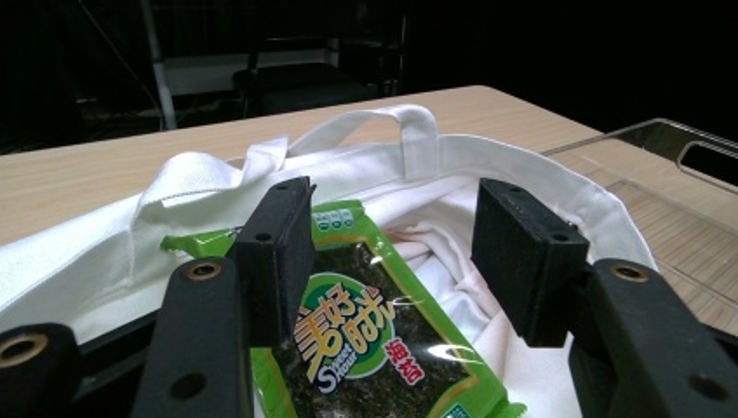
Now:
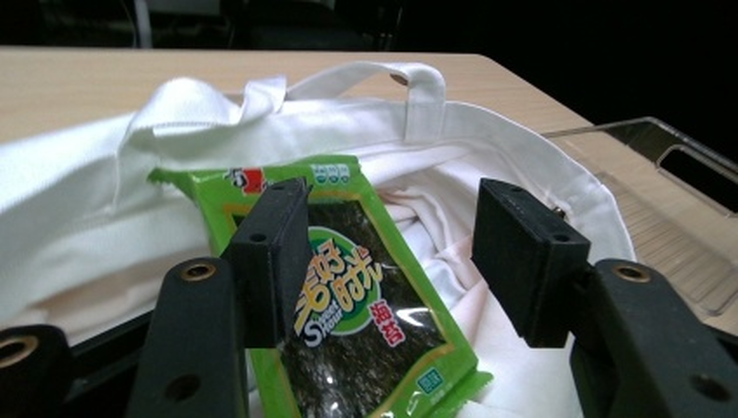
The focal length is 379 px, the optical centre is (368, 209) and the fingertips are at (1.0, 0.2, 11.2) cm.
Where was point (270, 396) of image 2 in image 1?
out of view
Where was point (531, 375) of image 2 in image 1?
[570, 402]
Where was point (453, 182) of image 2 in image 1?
[460, 211]
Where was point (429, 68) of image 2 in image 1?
[417, 107]
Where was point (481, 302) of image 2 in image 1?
[505, 329]
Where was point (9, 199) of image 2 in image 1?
[36, 283]
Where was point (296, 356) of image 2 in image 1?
[311, 404]
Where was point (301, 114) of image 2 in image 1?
[302, 167]
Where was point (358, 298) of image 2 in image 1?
[371, 338]
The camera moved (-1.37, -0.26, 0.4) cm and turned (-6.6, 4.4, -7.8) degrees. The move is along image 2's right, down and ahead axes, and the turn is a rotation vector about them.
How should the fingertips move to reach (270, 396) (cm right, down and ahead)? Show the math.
Match in image 1: out of view, so can't triangulate
Depth by eye ≈ 12.6 cm
Right of the camera = (x − centre x) × depth ÷ focal length = (270 − 368) × 12.6 ÷ 379 = -3.3 cm
Down from the camera = (y − centre y) × depth ÷ focal length = (396 − 209) × 12.6 ÷ 379 = 6.2 cm
Offset = (right, down, depth) − fingertips = (-3.3, 6.2, 12.6) − (1.0, 0.2, 11.2) = (-4.3, 6.0, 1.4) cm
If I closed now, would that point be between the fingertips? no
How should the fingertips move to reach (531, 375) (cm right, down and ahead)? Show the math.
Match in image 1: (570, 402)
Lens distortion: small
With the camera's turn undone = (570, 402) rotated by (6.6, -4.4, 7.8) degrees = (502, 366)
Disparity in x = 502 − 531 = -29 px
Pixels from centre = 502 − 368 = 134 px
Depth = (focal length × move right − pixels from centre × move ahead) ÷ disparity = (379 × (-1.37) − 134 × 0.4) ÷ (-29) = (-519.23 − 53.6) ÷ (-29) = -572.83 ÷ (-29) = 19.8 cm
Right of the camera ≈ 8.6 cm
Down from the camera ≈ 8.8 cm
Offset = (right, down, depth) − fingertips = (8.6, 8.8, 19.8) − (1.0, 0.2, 11.2) = (7.6, 8.6, 8.6) cm
If I closed now, would that point be between the fingertips? no
